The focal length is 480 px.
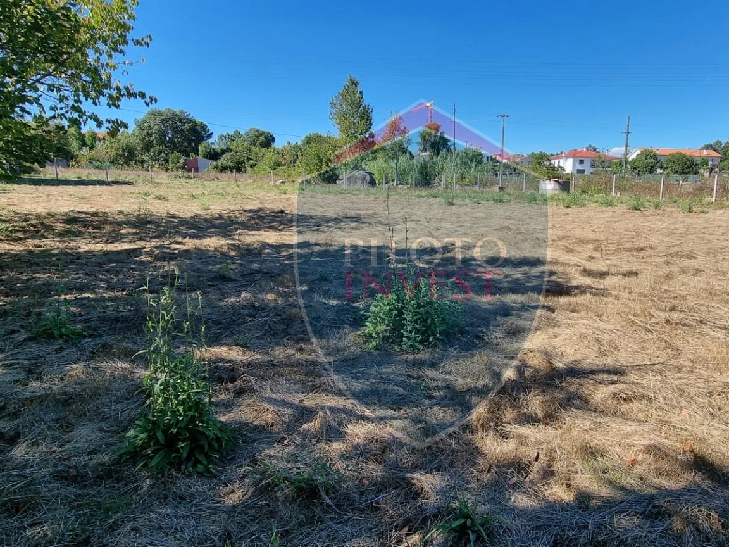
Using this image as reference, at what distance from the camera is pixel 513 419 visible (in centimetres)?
256

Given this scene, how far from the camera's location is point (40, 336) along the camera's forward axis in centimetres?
390

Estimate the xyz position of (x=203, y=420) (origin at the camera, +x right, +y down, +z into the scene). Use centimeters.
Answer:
(-74, 69, 237)

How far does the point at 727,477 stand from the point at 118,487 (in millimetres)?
2648

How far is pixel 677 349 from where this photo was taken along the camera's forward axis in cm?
341

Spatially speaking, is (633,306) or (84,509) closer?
(84,509)

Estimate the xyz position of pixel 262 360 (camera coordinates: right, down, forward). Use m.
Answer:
(-0.68, 0.60, 3.47)

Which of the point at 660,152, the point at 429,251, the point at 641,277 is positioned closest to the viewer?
the point at 641,277

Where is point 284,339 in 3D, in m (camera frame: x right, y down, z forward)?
(-0.60, 0.51, 3.90)

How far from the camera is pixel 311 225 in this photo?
37.0 feet

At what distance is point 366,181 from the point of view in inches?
426

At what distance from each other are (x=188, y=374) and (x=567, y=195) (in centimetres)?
2005

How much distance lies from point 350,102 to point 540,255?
14655 millimetres

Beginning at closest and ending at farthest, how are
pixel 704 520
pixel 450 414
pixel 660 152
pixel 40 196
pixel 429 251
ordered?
pixel 704 520 → pixel 450 414 → pixel 429 251 → pixel 40 196 → pixel 660 152

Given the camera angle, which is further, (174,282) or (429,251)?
(429,251)

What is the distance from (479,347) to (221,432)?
196 centimetres

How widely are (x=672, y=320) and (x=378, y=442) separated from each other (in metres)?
3.14

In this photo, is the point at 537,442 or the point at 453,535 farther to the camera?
the point at 537,442

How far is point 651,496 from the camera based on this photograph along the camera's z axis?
187cm

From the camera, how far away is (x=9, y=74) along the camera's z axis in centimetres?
556

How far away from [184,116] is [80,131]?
5214 cm

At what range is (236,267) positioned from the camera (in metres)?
6.48

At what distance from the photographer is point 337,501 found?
203cm
